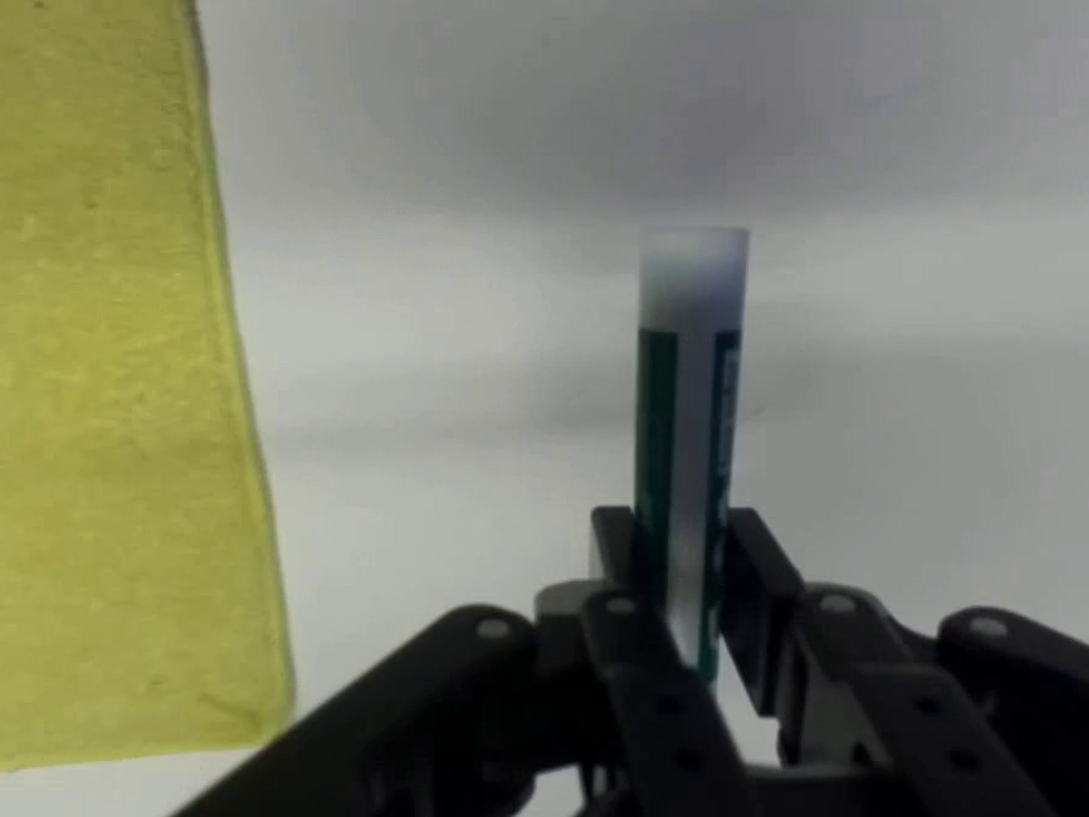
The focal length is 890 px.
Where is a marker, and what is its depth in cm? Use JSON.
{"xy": [693, 254], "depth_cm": 14.4}
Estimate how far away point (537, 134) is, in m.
0.251
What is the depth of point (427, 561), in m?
0.294
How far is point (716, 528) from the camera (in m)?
0.154
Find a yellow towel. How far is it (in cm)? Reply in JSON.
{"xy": [10, 611], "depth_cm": 28.8}
